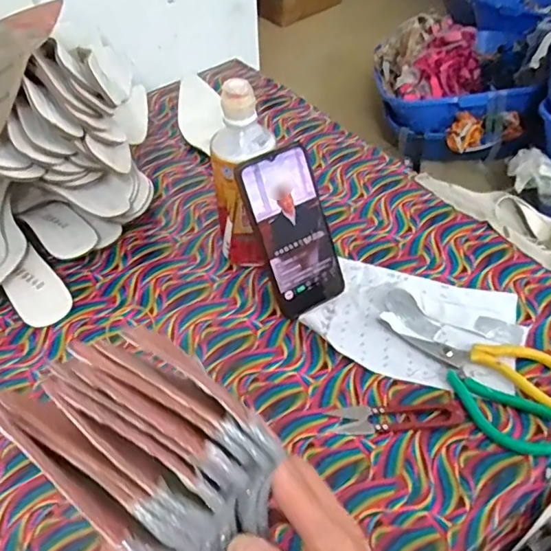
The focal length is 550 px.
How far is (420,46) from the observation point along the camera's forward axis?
5.942 feet

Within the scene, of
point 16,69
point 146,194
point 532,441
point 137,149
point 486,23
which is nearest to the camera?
point 532,441

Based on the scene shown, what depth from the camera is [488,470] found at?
0.445 m

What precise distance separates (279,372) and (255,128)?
0.762ft

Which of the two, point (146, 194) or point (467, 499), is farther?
point (146, 194)

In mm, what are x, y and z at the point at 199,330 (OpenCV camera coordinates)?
(-77, 56, 553)

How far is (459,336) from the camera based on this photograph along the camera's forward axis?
0.538 metres

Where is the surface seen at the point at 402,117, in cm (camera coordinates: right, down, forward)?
(42.0, -51.9, 179.8)

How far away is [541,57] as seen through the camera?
4.774 ft

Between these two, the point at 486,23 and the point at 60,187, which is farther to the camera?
the point at 486,23

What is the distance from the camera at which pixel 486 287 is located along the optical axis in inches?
22.92

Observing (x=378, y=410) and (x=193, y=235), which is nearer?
(x=378, y=410)

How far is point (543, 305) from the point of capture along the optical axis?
56.7cm

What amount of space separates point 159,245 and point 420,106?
1.345 metres

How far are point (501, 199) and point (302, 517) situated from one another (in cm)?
58.1

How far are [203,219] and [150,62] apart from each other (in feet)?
1.226

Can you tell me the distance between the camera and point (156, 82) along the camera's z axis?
0.913m

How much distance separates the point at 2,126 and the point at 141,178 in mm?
146

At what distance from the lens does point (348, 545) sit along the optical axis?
0.997 feet

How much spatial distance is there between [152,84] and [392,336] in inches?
24.50

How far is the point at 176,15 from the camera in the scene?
2.875ft

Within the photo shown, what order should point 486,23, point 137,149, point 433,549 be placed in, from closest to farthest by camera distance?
point 433,549, point 137,149, point 486,23

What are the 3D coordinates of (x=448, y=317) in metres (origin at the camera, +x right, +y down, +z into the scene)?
(0.178, 0.043, 0.559)
